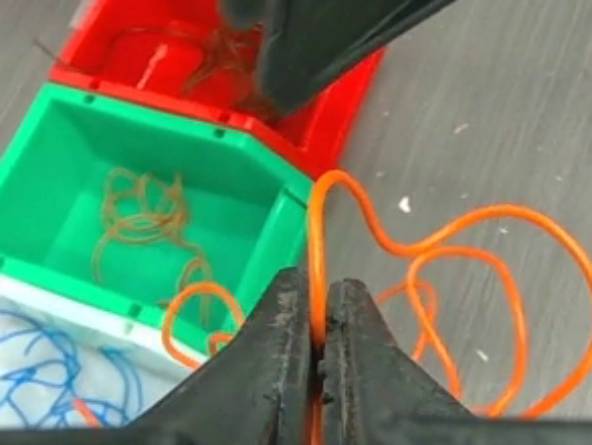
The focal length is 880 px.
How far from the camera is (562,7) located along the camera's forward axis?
587 mm

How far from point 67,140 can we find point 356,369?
49.0 cm

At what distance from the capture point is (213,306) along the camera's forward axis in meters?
0.540

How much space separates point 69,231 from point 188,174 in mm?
92

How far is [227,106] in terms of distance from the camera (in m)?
0.590

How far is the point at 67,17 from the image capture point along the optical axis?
0.664m

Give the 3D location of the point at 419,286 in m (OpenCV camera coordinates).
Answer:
(0.074, 0.038, 0.525)

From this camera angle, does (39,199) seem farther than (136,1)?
No

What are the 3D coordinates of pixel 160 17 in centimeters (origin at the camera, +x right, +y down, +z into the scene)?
(-9.5, -14.6, 61.7)

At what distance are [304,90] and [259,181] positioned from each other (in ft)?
0.989

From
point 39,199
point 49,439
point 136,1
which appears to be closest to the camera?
point 49,439

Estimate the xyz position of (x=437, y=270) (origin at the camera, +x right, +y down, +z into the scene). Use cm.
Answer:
(8.6, 2.8, 52.6)

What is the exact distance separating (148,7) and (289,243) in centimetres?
20.8

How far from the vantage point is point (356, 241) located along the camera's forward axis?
1.784 ft

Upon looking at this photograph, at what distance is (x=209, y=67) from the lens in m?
0.606

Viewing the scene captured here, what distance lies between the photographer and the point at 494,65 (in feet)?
1.896

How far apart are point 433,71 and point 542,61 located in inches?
2.86

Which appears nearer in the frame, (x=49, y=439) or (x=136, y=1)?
(x=49, y=439)

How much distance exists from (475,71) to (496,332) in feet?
0.592

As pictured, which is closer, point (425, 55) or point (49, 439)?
point (49, 439)

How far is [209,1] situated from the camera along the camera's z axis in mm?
594

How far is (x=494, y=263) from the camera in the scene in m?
0.521

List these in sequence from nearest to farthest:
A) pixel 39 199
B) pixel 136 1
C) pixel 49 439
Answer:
pixel 49 439, pixel 39 199, pixel 136 1
